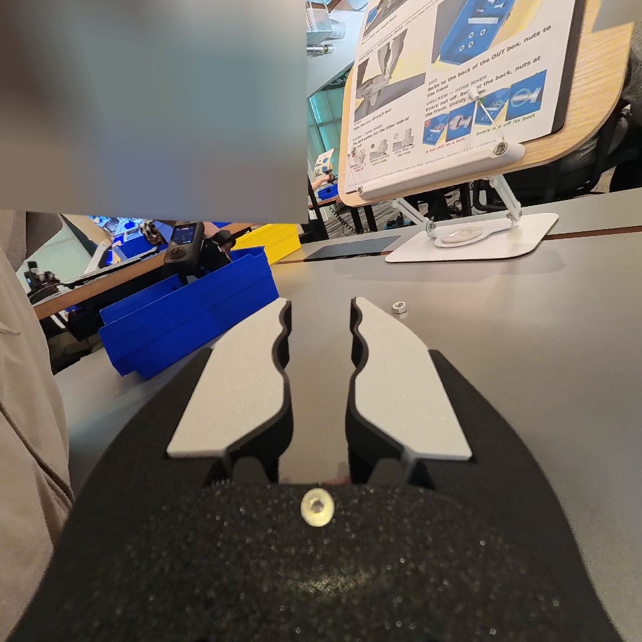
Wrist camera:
From the camera's point of view, which is nearer: the bin seen at x=187, y=323 or point x=631, y=380? Tell me briefly.
Point x=631, y=380, by the look of it.
How far back is the stand seen at x=435, y=167 relative to the grey table seen at x=521, y=382, as seen by the camera? A rough figure will do. Tell me briefly.
Something like 5 inches.
Find the distance between point x=577, y=139 and the camera. A rough figure will do. Answer in a sentence.
That's 10 inches.
dist the grey table seen at x=521, y=382 to point x=40, y=536? A rough figure will do. Tell me briefly.
14 inches or so.
How far is the loose nut seen at x=399, y=307 from where the picture was taken? A rough figure will do. Answer in a sentence.
The depth is 13 inches.
